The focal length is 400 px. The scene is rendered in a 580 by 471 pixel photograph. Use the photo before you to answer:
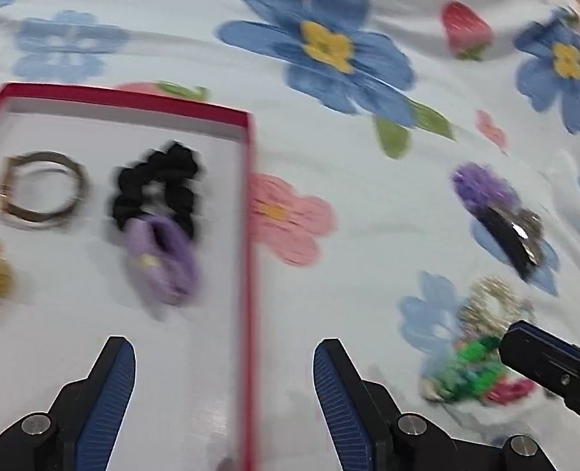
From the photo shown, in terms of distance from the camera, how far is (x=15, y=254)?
0.197 m

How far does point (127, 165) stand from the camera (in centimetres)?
26.9

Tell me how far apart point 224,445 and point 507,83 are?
0.712m

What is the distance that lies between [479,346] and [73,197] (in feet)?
0.995

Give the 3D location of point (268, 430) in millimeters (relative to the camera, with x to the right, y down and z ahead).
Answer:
(-8, 101, 190)

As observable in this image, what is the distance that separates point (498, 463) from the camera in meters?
0.070

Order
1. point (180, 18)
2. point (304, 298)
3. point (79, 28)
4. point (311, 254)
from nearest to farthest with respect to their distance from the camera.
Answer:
point (304, 298), point (311, 254), point (79, 28), point (180, 18)

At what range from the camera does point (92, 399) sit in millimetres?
79

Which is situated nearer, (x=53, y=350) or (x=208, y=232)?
(x=53, y=350)

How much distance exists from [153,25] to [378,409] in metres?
0.403

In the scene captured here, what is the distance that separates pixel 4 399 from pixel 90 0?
15.11 inches

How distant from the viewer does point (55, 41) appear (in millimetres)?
303

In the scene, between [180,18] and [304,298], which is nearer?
[304,298]

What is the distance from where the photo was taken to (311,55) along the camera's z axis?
1.486ft

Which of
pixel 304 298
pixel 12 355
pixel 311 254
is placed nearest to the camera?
pixel 12 355

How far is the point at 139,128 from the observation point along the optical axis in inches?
11.68

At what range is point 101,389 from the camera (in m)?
0.083

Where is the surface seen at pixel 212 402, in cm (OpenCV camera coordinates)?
(-3.8, 8.5, 18.9)

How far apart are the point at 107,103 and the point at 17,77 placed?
4.01 inches

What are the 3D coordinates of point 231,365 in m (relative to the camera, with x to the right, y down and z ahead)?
(-0.030, 0.070, 0.206)

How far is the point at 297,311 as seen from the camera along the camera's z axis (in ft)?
0.811

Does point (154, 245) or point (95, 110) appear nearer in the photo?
point (154, 245)

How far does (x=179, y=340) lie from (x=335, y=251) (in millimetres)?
133
